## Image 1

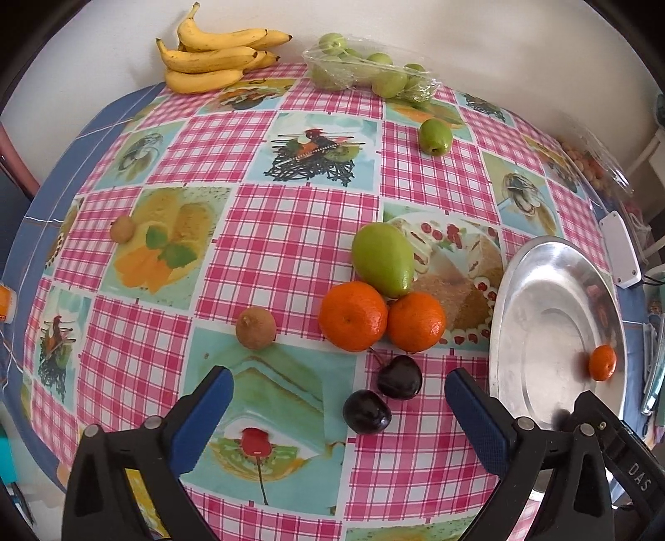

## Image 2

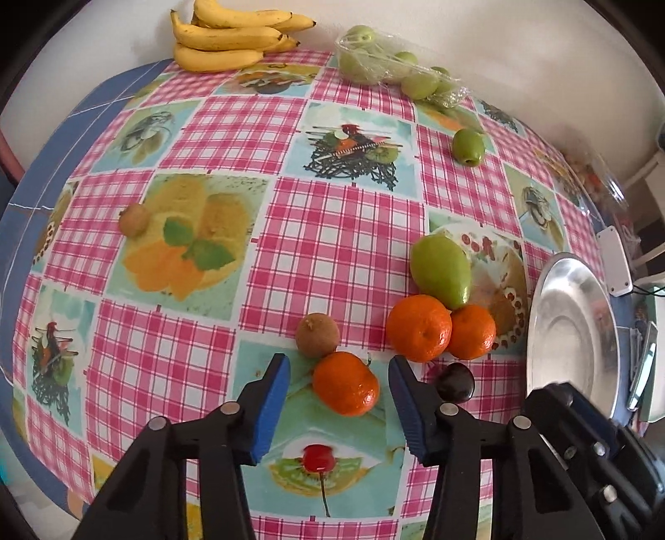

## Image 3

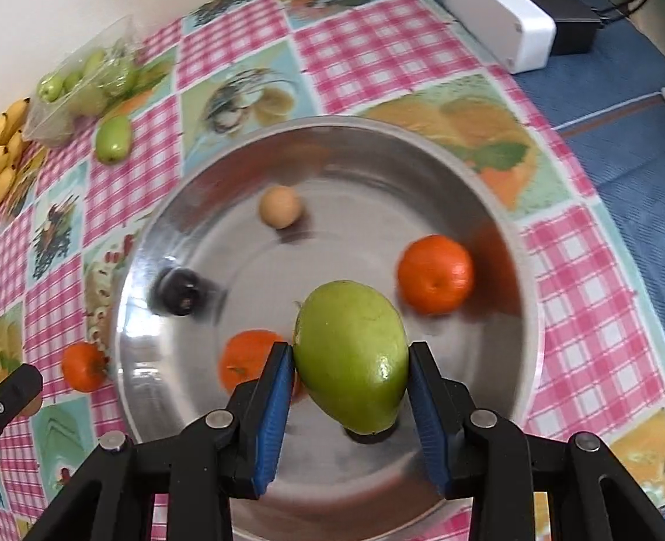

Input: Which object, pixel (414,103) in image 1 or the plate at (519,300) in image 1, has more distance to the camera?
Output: Pixel (414,103) in image 1.
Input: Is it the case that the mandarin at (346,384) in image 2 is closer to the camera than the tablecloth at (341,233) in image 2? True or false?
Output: True.
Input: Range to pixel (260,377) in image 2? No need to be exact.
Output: 0.14 m.
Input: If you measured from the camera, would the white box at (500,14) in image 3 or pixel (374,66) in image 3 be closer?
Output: The white box at (500,14) in image 3.
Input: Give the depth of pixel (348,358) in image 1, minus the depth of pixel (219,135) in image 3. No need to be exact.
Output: -0.10 m.
